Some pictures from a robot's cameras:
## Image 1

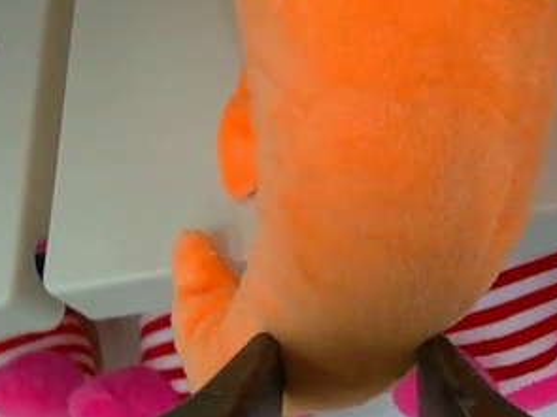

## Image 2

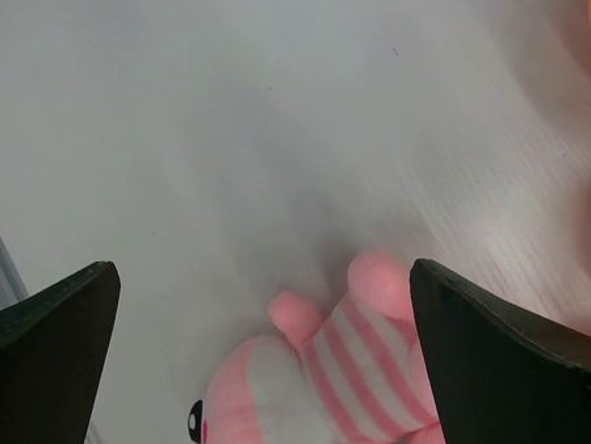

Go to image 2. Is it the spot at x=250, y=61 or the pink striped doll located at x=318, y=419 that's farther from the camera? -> The spot at x=250, y=61.
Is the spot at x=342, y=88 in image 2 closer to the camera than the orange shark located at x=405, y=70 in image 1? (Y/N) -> N.
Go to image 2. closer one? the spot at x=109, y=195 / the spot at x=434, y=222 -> The spot at x=434, y=222.
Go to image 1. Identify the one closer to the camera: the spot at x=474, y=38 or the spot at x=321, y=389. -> The spot at x=474, y=38.
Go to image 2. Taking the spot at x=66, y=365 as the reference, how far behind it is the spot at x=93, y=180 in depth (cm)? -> 28.8 centimetres.
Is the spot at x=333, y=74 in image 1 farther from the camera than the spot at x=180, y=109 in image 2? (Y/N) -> N.
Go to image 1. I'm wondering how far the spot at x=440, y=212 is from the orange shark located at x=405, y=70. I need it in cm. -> 2.4 centimetres.
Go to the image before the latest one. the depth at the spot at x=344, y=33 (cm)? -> 11.7 centimetres.
